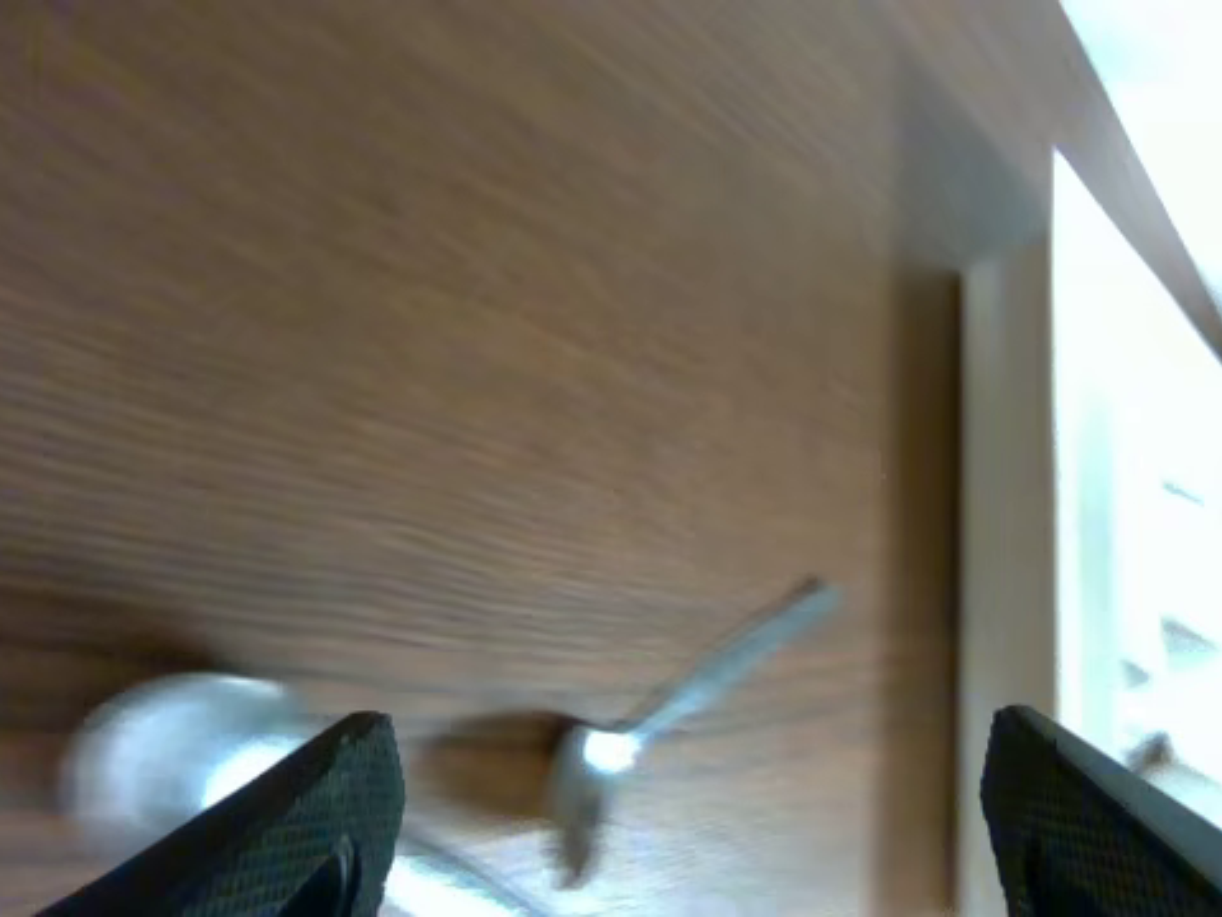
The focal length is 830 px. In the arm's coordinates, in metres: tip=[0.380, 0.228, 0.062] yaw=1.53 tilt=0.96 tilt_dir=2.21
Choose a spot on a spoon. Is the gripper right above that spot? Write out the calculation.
Spoon: pixel (602, 750)
Where the gripper would land: (369, 672)
Error right in the picture: about 0.057 m
Error up in the picture: about -0.025 m
Picture right, in the arm's axes = (cos(yaw), sin(yaw)) = (cos(1.53), sin(1.53)) = (0.041, 0.999)
Picture up, in the arm's axes = (-sin(yaw), cos(yaw)) = (-0.999, 0.041)
Move = error right * picture right + error up * picture up = 0.057 * (0.041, 0.999) + (-0.025) * (-0.999, 0.041) = (0.027, 0.056) m
Goal = tip + move = (0.380, 0.228) + (0.027, 0.056) = (0.407, 0.284) m
Distance to move = sqrt(0.027^2 + 0.056^2) = 0.062 m
Lined up (within 0.02 m)? 0.062 >= 0.02, so no
